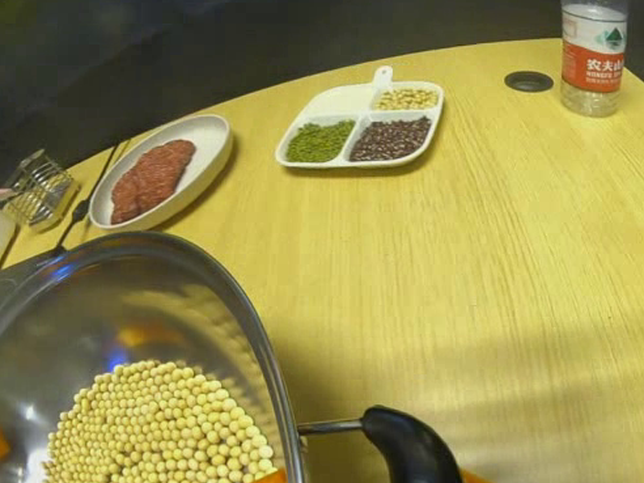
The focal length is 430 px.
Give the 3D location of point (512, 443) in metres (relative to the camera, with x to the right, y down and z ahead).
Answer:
(0.100, 0.120, 0.183)

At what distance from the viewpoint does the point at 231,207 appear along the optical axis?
411 mm

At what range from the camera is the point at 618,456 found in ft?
0.502

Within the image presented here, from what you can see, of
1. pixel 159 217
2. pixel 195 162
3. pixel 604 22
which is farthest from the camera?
pixel 195 162

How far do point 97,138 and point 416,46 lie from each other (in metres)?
0.548

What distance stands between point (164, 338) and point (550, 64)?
0.526 meters

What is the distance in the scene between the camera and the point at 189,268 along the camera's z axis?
0.567ft

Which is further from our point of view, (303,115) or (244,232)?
(303,115)

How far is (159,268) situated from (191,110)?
20.60 inches

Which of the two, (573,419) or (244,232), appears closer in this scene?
(573,419)

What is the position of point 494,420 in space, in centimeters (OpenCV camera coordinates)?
(9.3, 11.0, 19.5)

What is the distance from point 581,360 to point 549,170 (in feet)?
0.614

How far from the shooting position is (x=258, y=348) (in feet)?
0.411

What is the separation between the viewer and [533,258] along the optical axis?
259 mm

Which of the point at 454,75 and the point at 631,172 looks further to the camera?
the point at 454,75

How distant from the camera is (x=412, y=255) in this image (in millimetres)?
295

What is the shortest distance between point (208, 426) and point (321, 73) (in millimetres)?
547

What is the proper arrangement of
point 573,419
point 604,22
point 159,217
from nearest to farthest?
point 573,419 < point 604,22 < point 159,217

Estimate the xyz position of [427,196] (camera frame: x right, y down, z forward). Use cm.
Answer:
(8.4, -4.2, 33.1)

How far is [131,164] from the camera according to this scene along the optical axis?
0.532 metres

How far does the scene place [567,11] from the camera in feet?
0.922

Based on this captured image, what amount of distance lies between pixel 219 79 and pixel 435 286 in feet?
1.653

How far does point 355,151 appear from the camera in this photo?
38.3cm
